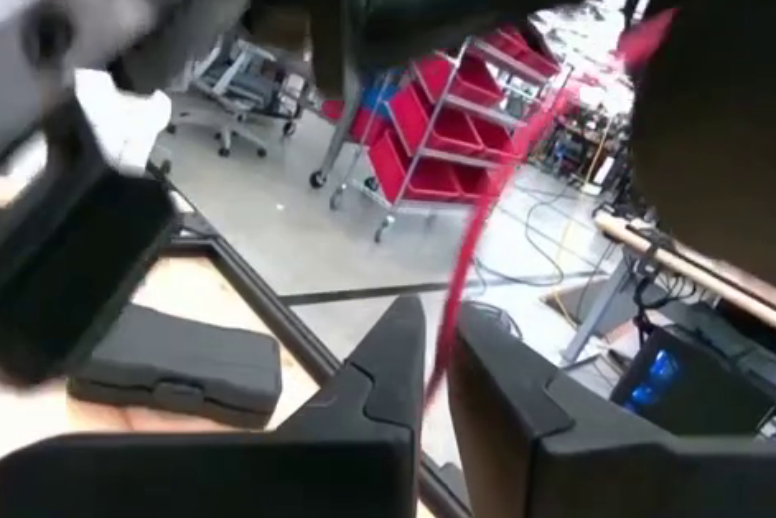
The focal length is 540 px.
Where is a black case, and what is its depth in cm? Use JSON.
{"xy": [178, 365], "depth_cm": 41.5}
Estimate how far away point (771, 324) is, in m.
1.866
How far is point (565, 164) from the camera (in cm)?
516.9
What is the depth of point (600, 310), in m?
2.719
